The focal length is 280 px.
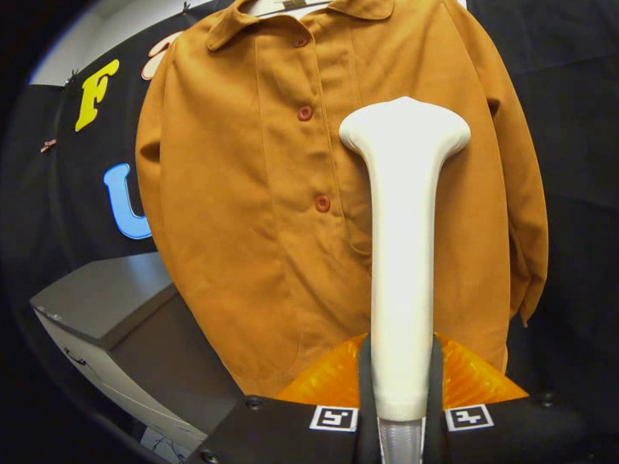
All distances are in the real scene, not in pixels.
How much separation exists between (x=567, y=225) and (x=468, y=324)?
494 millimetres

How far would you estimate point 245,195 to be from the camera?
278mm

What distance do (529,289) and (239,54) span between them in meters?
0.511

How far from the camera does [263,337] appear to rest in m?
0.288

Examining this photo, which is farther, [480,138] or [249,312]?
[249,312]

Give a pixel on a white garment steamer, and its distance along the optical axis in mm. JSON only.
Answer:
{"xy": [405, 244], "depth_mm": 122}

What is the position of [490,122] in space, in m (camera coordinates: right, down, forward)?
(0.167, -0.125, 0.208)

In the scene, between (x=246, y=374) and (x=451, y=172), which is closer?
(x=451, y=172)

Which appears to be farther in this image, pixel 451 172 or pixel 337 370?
pixel 451 172

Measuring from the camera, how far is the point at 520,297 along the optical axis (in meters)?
0.298

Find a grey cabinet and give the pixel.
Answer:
(109, 302)

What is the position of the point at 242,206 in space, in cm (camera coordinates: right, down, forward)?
(-7.0, -2.8, 28.1)

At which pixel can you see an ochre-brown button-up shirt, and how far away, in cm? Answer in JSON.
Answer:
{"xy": [252, 184], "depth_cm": 27.5}

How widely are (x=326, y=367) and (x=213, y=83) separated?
324 millimetres

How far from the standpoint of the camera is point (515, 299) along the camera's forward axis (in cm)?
30.3

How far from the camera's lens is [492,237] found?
0.755 feet

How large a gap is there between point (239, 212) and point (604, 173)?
2.185 feet

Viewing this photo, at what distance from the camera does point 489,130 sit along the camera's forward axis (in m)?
0.209

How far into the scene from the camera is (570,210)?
1.429 feet

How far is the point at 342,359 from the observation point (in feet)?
0.368
